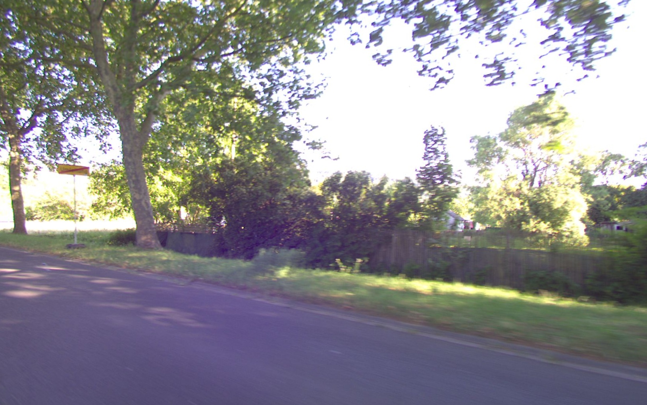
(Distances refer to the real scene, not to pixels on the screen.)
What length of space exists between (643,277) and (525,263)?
267 cm

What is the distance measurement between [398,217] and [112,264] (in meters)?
10.0

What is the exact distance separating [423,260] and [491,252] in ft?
7.39

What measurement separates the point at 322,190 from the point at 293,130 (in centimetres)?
393

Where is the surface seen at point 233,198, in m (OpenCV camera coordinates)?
(-3.96, -0.15, 17.13)

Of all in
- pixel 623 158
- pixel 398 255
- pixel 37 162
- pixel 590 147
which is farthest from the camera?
pixel 623 158

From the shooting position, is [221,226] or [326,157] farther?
[221,226]

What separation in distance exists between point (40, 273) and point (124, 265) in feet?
6.00

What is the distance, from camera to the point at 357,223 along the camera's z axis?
1521cm

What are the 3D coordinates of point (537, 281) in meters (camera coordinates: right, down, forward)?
(6.08, 2.20, 11.75)

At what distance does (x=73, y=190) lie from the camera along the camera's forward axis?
74.8 meters

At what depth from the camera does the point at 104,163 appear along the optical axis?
26.7 meters

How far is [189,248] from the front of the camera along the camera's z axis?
75.3 ft

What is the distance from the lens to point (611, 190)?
47588mm

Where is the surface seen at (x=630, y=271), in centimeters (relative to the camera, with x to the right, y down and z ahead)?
(757, 165, 1034)

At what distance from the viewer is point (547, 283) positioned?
458 inches

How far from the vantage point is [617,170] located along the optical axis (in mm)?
52098

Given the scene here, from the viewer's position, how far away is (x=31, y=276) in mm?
8487

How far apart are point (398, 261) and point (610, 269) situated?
20.0 feet

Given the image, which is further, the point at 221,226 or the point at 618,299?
the point at 221,226

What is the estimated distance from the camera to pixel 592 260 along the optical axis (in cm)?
1130

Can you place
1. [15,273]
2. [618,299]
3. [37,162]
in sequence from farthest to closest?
[37,162]
[618,299]
[15,273]

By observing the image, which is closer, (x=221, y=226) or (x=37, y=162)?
(x=221, y=226)
